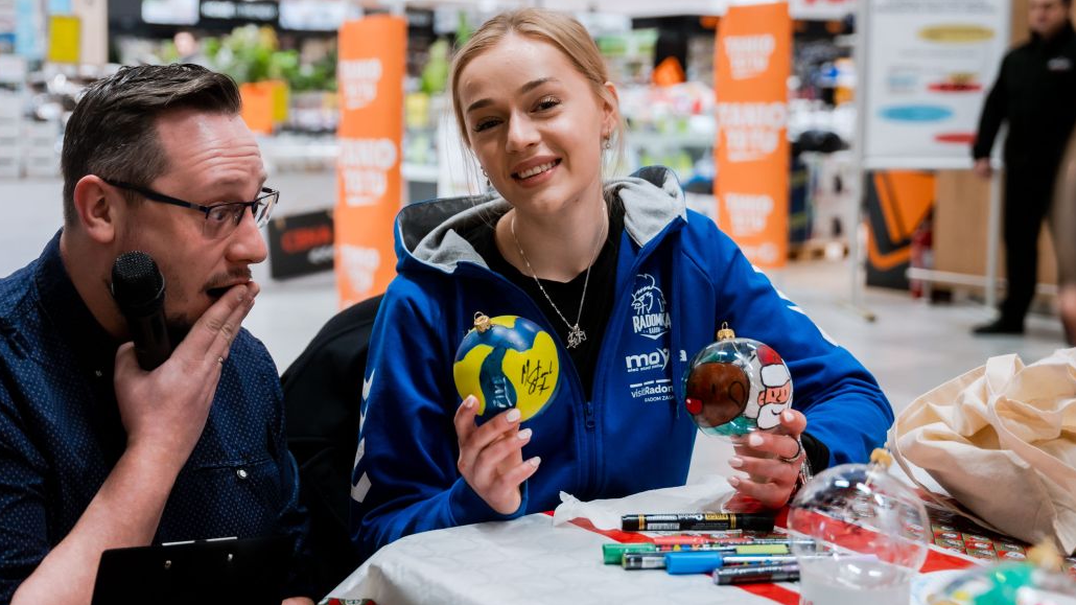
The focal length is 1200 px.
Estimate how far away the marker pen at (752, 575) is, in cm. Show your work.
Opposite edges: (713, 577), (800, 572)
Physical span across the view: about 9.2 cm
Apparent span = sqrt((800 - 713)^2 + (577 - 572)^2) = 87 px
Distance = focal length * physical span / apparent span = 1200 * 9.2 / 87 = 126.9 cm
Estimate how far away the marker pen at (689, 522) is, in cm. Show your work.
Opposite edges: (621, 521), (774, 521)
Physical span across the view: about 18.9 cm
Apparent span = 774 - 621 = 153 px
Distance = focal length * physical span / apparent span = 1200 * 18.9 / 153 = 148.2 cm
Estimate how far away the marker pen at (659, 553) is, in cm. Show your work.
Opposite edges: (602, 554), (789, 553)
Physical span across the view: about 20.9 cm
Apparent span = sqrt((789 - 602)^2 + (554 - 553)^2) = 187 px
Distance = focal length * physical span / apparent span = 1200 * 20.9 / 187 = 134.1 cm
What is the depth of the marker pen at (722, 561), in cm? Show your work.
Opposite edges: (665, 562), (796, 563)
Physical span across the view: about 14.3 cm
Apparent span = sqrt((796 - 665)^2 + (563 - 562)^2) = 131 px
Distance = focal length * physical span / apparent span = 1200 * 14.3 / 131 = 131.0 cm
